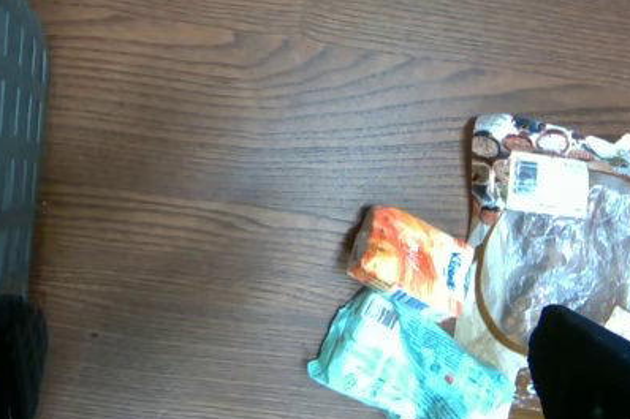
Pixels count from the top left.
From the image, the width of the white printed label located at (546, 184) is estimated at 5.0 centimeters.
